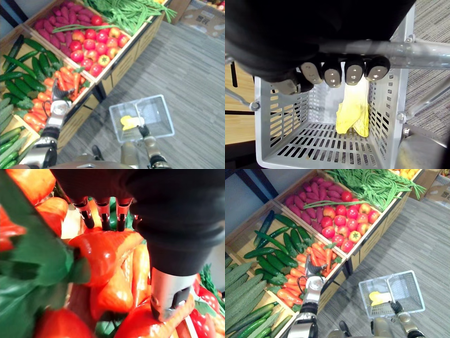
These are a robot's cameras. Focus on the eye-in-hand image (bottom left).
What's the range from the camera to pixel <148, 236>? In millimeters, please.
61 millimeters
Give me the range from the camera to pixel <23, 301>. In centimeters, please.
7.2 centimeters
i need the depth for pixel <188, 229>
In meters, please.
0.050 meters
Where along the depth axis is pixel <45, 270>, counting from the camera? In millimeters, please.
79 millimeters
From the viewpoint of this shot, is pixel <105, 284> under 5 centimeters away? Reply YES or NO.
NO
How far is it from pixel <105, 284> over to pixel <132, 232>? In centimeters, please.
9.2 centimeters
